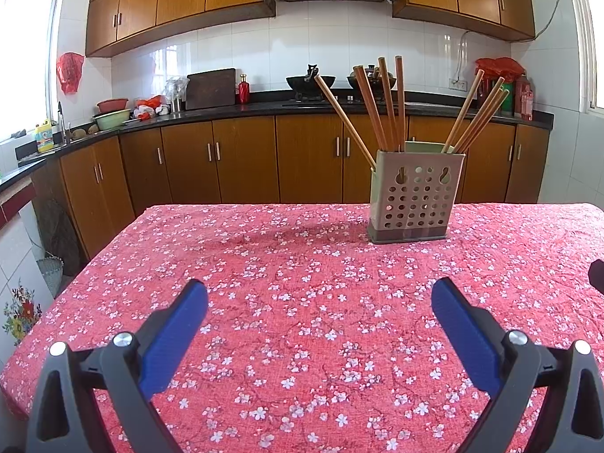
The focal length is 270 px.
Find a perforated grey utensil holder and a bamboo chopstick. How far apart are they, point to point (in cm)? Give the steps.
Perforated grey utensil holder: at (414, 184), depth: about 36.8 cm
Bamboo chopstick: at (446, 148), depth: about 35.1 cm
Difference across the image: about 6.8 cm
Depth difference = 36.8 - 35.1 = 1.7 cm
Total distance = sqrt(difference across the image^2 + depth difference^2) = sqrt(6.8^2 + 1.7^2) = 7.0 cm
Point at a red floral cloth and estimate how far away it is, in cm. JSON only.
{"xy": [321, 370], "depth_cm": 21.0}
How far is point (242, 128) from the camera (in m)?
1.477
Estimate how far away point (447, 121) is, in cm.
144.8
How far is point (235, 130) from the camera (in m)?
1.480
